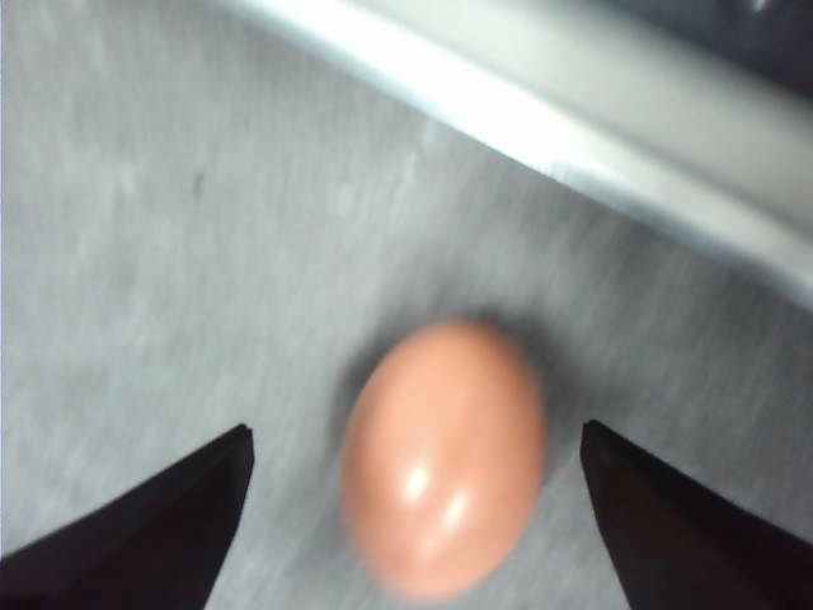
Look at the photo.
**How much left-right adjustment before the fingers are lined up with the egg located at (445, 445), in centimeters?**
Right: 0.5 centimetres.

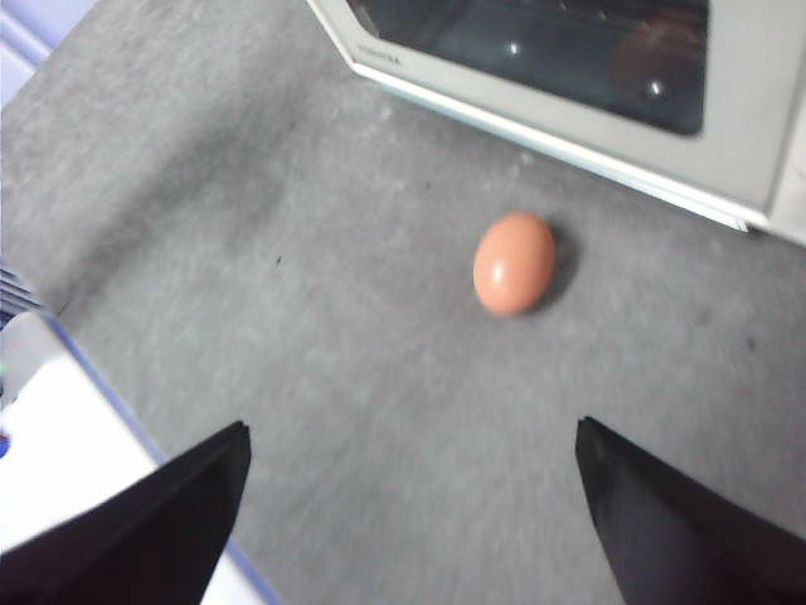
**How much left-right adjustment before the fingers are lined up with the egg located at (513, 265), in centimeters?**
Right: 5.3 centimetres.

